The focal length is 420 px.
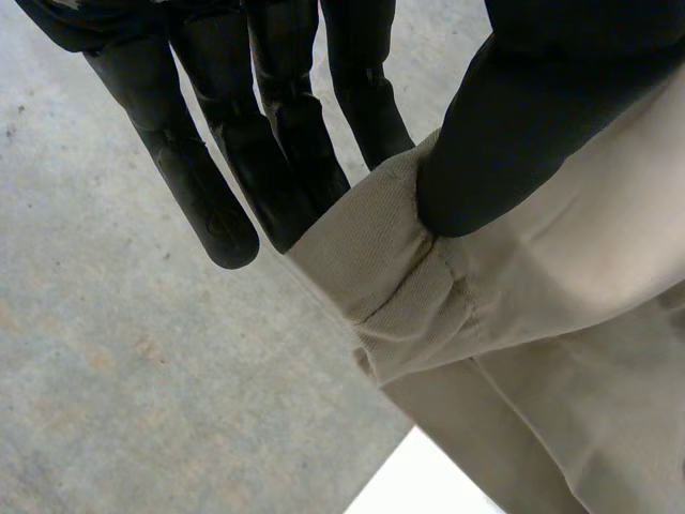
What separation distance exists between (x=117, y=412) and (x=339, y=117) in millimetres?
600

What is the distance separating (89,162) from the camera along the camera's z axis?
63.9 centimetres

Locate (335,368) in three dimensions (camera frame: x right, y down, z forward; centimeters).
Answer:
(-1.3, 18.1, 70.1)

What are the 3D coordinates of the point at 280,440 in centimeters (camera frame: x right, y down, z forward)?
(-9.9, 28.5, 66.2)

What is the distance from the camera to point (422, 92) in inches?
32.17

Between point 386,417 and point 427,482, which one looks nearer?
point 427,482

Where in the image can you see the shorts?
[557,322]

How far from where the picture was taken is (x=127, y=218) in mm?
643

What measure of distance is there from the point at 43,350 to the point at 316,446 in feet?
1.402

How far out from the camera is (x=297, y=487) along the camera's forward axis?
66.0cm

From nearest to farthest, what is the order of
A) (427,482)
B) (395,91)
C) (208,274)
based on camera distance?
(427,482), (208,274), (395,91)

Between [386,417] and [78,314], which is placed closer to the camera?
[78,314]

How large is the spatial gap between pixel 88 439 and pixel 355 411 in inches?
15.69

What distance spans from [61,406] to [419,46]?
87.0 cm

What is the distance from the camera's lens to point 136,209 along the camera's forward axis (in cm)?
64.8

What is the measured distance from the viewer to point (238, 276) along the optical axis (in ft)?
2.220

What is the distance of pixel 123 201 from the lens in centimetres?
64.5

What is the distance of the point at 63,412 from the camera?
1.928 feet
